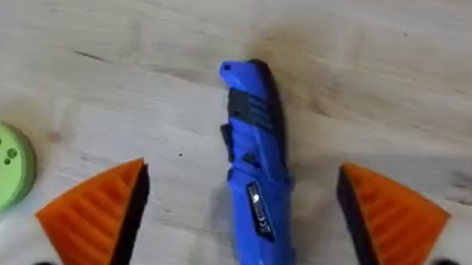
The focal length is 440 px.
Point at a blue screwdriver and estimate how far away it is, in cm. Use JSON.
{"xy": [259, 182], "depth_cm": 36.0}
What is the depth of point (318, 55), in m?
0.402
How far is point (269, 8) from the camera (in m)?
0.408
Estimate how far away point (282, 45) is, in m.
0.405
